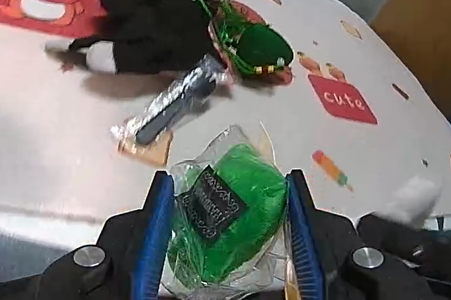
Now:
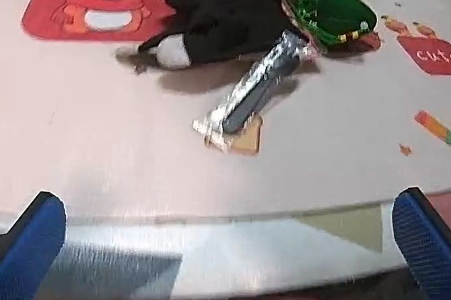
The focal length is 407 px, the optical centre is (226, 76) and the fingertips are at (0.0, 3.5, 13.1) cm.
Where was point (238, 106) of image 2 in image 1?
[153, 119]
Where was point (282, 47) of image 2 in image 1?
[202, 69]
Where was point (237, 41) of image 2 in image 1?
[162, 58]
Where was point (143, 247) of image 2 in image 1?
[52, 240]
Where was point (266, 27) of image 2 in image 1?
[191, 50]
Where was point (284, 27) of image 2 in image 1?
[206, 51]
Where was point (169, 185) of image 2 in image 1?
[80, 185]
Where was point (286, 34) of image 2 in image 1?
[207, 57]
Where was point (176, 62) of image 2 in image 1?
[103, 67]
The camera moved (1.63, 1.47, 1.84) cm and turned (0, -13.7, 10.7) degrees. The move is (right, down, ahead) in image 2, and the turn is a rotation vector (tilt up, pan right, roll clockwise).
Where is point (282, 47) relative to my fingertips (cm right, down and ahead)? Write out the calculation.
Match in image 1: (202, 69)
Lens distortion: too large to triangulate
Depth ≈ 34.2 cm
Right of the camera = (x − centre x) × depth ÷ focal length = (282 − 226) × 34.2 ÷ 407 = 4.7 cm
Down from the camera = (y − centre y) × depth ÷ focal length = (47 − 76) × 34.2 ÷ 407 = -2.4 cm
From the fingertips = (right, down, depth) − fingertips = (4.7, -2.4, 34.2) − (0.0, 3.5, 13.1) = (4.7, -5.9, 21.1) cm
Between the fingers? no
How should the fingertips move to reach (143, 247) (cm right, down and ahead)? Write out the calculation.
Match in image 1: (52, 240)
Lens distortion: too large to triangulate
Depth ≈ 21.2 cm
Right of the camera ≈ -4.7 cm
Down from the camera ≈ 9.7 cm
From the fingertips = (right, down, depth) − fingertips = (-4.7, 9.7, 21.2) − (0.0, 3.5, 13.1) = (-4.7, 6.2, 8.1) cm
Between the fingers? no
